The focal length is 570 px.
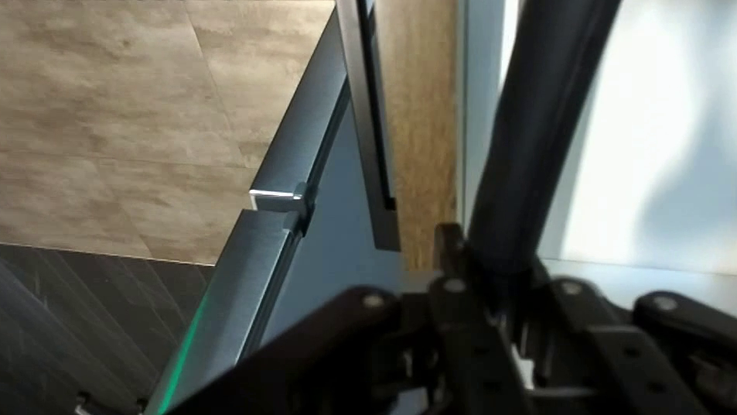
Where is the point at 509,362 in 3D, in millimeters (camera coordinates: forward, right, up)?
(94, 23, -26)

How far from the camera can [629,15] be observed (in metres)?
0.219

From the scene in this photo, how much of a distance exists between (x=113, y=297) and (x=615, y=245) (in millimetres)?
2184

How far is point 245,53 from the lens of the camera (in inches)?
46.96

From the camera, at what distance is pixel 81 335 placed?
250.3 cm

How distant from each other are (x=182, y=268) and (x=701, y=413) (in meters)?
1.948

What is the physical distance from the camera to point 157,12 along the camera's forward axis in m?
1.161

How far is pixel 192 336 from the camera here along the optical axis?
42.1 centimetres

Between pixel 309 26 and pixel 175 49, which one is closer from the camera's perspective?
pixel 309 26

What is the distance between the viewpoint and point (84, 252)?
6.418ft

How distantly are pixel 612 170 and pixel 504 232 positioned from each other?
17.4 cm

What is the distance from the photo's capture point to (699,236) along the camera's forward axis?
30.1cm

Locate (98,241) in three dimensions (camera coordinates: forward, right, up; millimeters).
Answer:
(1888, -891, -111)

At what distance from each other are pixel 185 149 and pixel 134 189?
288mm

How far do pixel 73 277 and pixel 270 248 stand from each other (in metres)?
1.941

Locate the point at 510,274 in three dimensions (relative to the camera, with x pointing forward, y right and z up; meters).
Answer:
(0.138, 0.035, -0.016)

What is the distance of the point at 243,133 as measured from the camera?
1.371 m

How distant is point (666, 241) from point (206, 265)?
1.703m

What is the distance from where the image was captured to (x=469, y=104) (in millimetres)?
157

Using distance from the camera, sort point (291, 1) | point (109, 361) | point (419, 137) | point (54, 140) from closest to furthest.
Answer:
point (419, 137), point (291, 1), point (54, 140), point (109, 361)

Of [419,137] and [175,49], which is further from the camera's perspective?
[175,49]

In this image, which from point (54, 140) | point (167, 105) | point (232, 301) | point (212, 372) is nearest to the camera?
point (212, 372)

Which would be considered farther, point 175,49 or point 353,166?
point 175,49
